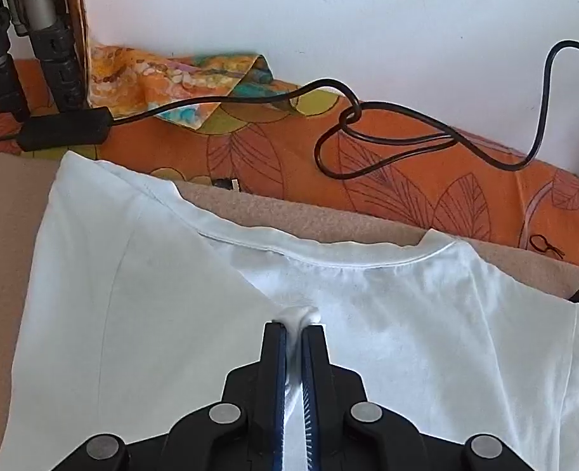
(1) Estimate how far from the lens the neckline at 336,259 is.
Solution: 7.8 inches
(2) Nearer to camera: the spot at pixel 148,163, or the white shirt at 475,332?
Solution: the white shirt at 475,332
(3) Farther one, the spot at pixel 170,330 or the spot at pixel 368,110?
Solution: the spot at pixel 368,110
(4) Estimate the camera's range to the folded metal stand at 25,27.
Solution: 6.4 inches
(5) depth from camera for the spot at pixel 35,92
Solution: 9.4 inches
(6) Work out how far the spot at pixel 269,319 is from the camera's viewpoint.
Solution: 6.7 inches
